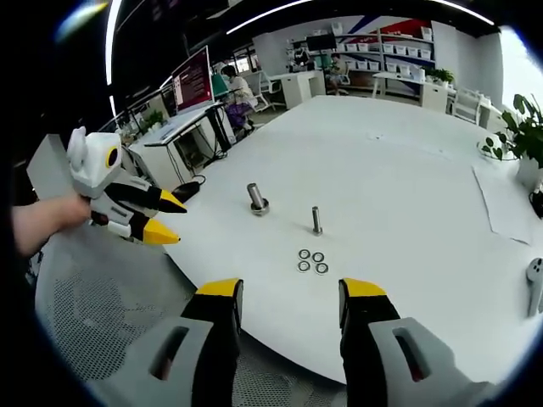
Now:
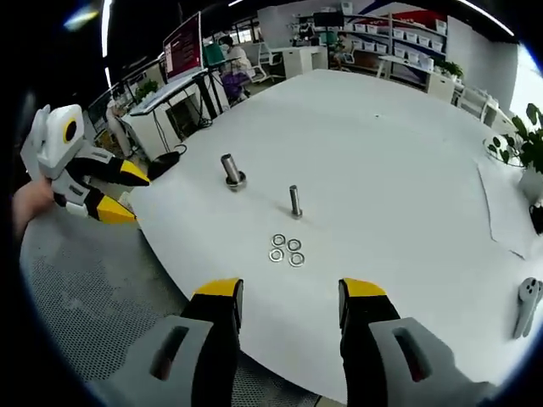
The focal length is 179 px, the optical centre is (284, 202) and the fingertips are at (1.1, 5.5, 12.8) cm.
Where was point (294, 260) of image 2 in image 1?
[320, 269]
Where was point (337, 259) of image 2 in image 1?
[356, 266]
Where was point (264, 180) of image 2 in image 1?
[286, 203]
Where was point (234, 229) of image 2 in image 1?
[263, 248]
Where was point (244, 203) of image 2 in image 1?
[269, 225]
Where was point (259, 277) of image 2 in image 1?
[288, 286]
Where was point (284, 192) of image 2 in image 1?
[307, 214]
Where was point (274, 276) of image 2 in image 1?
[302, 284]
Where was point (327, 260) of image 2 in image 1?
[348, 267]
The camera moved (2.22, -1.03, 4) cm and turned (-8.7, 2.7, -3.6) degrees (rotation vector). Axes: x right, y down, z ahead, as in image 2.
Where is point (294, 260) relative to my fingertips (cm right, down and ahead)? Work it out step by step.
Match in image 1: (320, 269)
Lens distortion: too large to triangulate
Estimated depth ≈ 21.9 cm
Right of the camera ≈ 1.4 cm
Down from the camera ≈ 7.4 cm
From the fingertips = (right, down, depth) − fingertips = (1.4, 7.4, 21.9) − (1.1, 5.5, 12.8) = (0.3, 1.9, 9.1) cm
Is that point where the fingertips would close? no
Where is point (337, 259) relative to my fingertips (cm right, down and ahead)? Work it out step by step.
Match in image 1: (356, 266)
Lens distortion: too large to triangulate
Estimated depth ≈ 21.1 cm
Right of the camera ≈ 6.7 cm
Down from the camera ≈ 7.3 cm
From the fingertips = (right, down, depth) − fingertips = (6.7, 7.3, 21.1) − (1.1, 5.5, 12.8) = (5.6, 1.8, 8.3) cm
Is that point where the fingertips would close? no
